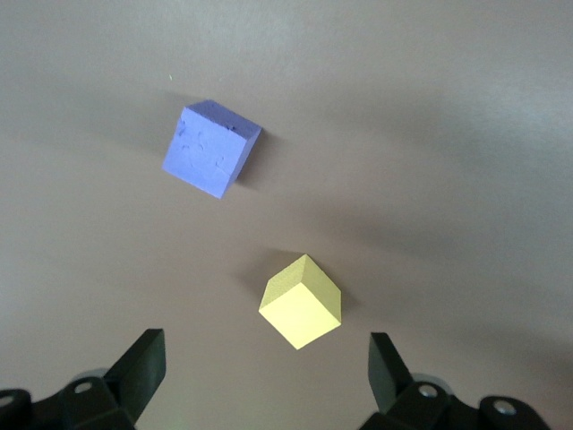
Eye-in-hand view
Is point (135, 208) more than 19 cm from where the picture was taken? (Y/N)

Y

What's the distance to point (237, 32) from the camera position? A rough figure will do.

That's 31 cm.

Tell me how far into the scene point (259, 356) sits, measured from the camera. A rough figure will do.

46 cm, roughly.

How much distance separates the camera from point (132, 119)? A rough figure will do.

Somewhere near 35 cm.

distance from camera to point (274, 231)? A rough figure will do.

39 cm or so.

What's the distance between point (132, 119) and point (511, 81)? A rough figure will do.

My estimate is 36 cm.

